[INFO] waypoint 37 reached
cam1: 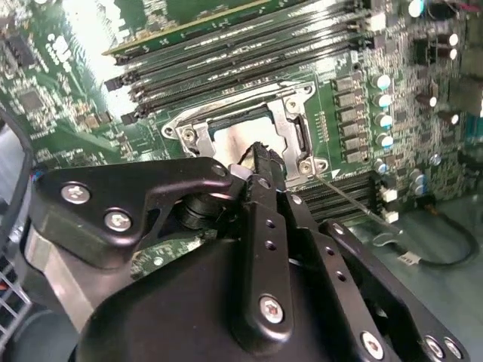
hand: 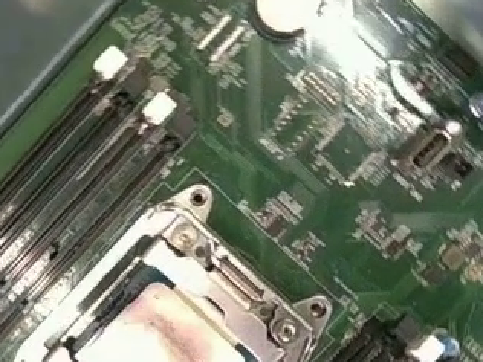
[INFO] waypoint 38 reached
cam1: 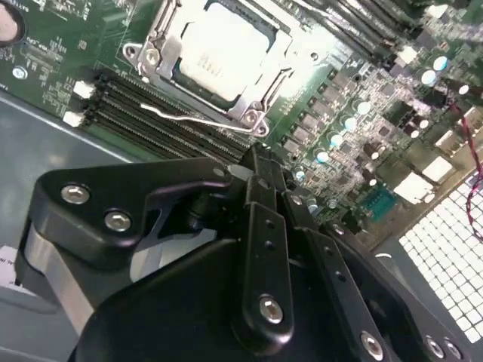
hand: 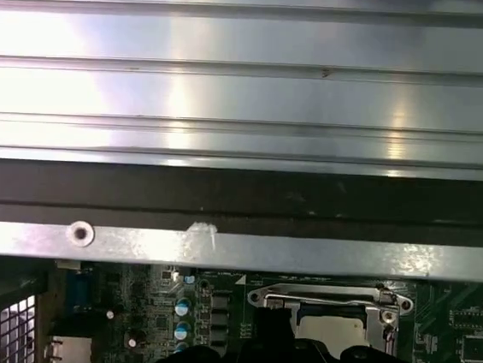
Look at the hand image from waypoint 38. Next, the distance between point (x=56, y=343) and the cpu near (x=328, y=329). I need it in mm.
156 mm
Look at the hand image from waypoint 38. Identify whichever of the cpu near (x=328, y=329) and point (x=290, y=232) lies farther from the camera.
the cpu near (x=328, y=329)
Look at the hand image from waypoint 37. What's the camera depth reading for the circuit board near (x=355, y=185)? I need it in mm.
212 mm
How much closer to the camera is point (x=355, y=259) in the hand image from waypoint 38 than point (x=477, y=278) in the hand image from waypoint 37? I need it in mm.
157 mm
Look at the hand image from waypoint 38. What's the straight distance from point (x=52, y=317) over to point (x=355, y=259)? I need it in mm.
194 mm
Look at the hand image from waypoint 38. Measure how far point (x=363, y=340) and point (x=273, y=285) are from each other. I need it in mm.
63 mm
